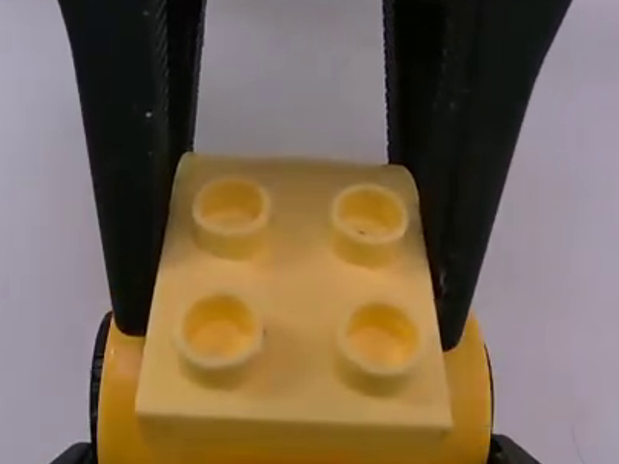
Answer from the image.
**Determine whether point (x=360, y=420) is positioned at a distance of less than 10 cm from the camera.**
Yes

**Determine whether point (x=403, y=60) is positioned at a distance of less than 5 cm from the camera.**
No

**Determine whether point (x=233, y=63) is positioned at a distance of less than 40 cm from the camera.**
Yes

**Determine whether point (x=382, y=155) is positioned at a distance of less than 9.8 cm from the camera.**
No

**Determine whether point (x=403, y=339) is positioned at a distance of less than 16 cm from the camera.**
Yes

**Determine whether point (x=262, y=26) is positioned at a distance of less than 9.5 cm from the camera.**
No

